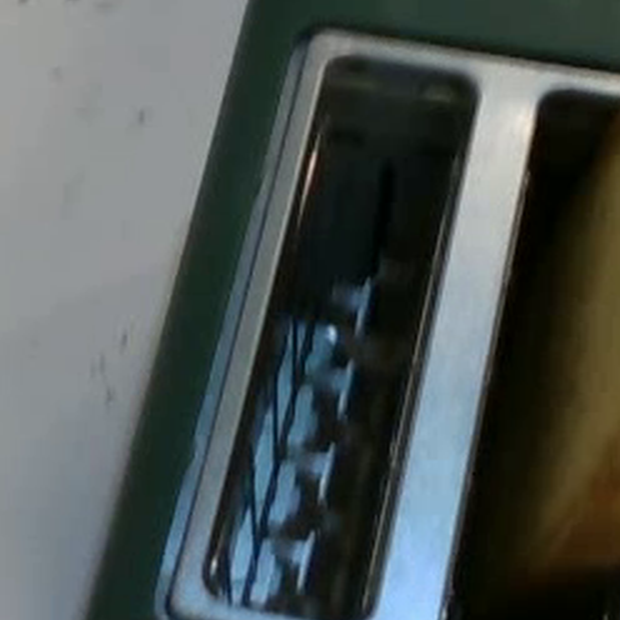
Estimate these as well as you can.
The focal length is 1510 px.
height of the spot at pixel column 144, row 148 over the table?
Its height is 0.0 in.

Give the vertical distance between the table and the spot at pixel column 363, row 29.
Its height is 6.1 in.

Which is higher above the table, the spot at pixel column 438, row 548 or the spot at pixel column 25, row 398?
It's the spot at pixel column 438, row 548.

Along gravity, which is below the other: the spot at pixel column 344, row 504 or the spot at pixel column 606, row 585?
The spot at pixel column 344, row 504 is lower.

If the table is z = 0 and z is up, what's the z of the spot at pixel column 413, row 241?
It's 3.2 in up.

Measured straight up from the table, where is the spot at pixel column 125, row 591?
It's 6.1 in up.

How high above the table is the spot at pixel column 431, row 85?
It's 5.9 in up.

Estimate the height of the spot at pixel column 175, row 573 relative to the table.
Its height is 6.2 in.

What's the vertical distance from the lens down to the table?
The camera is at 17.6 in.

